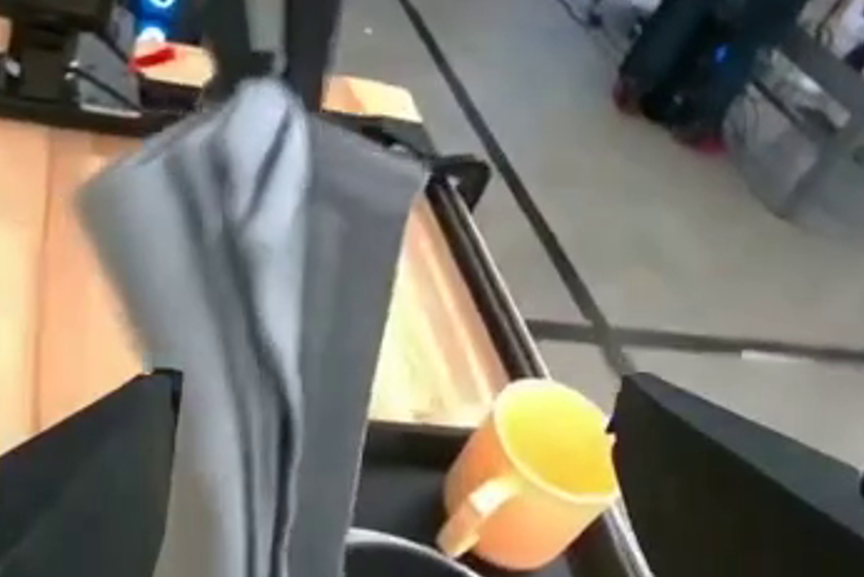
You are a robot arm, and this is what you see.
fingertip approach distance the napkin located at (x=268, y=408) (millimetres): 42
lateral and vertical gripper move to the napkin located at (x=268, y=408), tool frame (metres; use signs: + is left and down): (0.024, 0.022)
